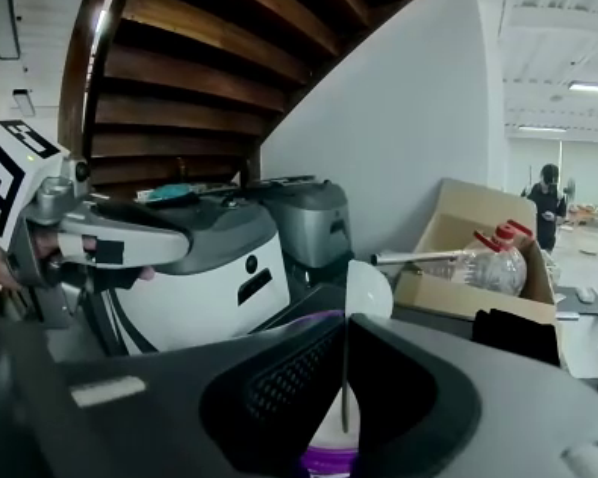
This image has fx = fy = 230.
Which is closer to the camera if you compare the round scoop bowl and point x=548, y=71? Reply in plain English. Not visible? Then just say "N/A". The round scoop bowl, it seems.
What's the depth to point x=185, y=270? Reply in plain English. It's about 50.6 cm away.
